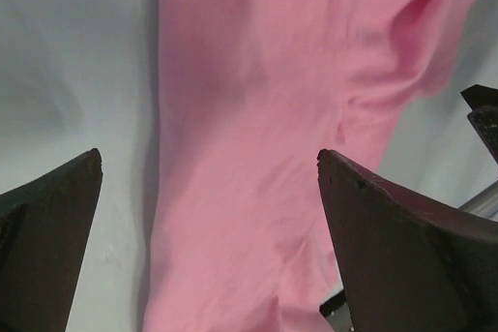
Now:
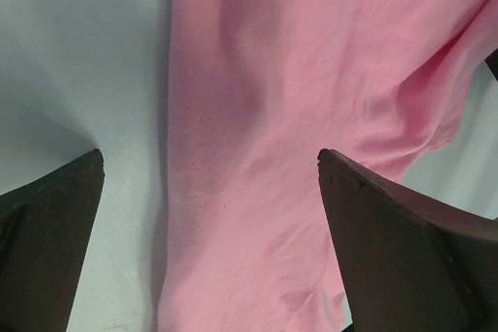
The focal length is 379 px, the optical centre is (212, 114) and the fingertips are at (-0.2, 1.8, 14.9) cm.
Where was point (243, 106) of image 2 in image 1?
[235, 11]
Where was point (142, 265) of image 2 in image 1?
[134, 194]
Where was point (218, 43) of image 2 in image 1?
out of view
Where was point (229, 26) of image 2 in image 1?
out of view
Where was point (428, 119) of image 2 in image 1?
[421, 53]
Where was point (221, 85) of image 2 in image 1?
out of view
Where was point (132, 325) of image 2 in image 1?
[125, 262]
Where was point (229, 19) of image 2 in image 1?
out of view
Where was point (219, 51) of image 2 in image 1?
out of view
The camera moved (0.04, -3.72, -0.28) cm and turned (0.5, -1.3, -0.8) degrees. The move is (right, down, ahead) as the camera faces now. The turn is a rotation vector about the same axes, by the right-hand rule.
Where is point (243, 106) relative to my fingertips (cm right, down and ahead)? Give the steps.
In image 1: (235, 11)
Lens distortion: small
Without the rotation = (235, 11) rotated by (-0.5, 1.3, 0.8) degrees = (245, 15)
Parallax in y = 15 - 106 = -91 px
Pixels from centre = 15 - 114 = -99 px
Depth = (focal length * move down - pixels from centre * move ahead) / parallax = (379 * (-3.72) - (-99) * (-0.28)) / (-91) = (-1409.88 - 27.72) / (-91) = -1437.6 / (-91) = 15.8 cm
Right of the camera = (x - centre x) * depth / focal length = (243 - 212) * 15.8 / 379 = 1.3 cm
Down from the camera = (y - centre y) * depth / focal length = (106 - 114) * 15.8 / 379 = -0.3 cm
From the fingertips = (right, down, depth) - fingertips = (1.3, -0.3, 15.8) - (-0.2, 1.8, 14.9) = (1.5, -2.1, 0.9) cm
Would closing now pinch that exact spot? no
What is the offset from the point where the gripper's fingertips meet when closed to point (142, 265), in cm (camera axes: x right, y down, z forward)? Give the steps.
In image 1: (134, 194)
Lens distortion: small
Without the rotation = (134, 194) rotated by (-0.5, 1.3, 0.8) degrees = (142, 196)
Parallax in y = 196 - 265 = -69 px
Pixels from centre = 196 - 114 = 82 px
Depth = (focal length * move down - pixels from centre * move ahead) / parallax = (379 * (-3.72) - 82 * (-0.28)) / (-69) = (-1409.88 - (-22.96)) / (-69) = -1386.92 / (-69) = 20.1 cm
Right of the camera = (x - centre x) * depth / focal length = (142 - 212) * 20.1 / 379 = -3.7 cm
Down from the camera = (y - centre y) * depth / focal length = (265 - 114) * 20.1 / 379 = 8.0 cm
From the fingertips = (right, down, depth) - fingertips = (-3.7, 8.0, 20.1) - (-0.2, 1.8, 14.9) = (-3.5, 6.2, 5.2) cm
Would closing now pinch that exact spot? no
